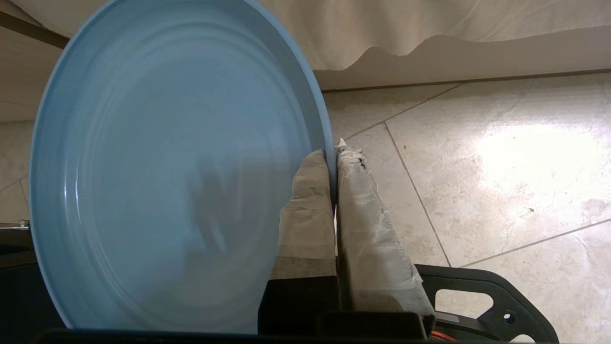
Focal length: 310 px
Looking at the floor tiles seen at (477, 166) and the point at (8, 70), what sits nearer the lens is the point at (8, 70).
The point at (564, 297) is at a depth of 22in.
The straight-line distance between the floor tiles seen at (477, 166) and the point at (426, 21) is 16in.
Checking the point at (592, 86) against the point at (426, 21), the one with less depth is the point at (426, 21).
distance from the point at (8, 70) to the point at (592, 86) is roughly 36in
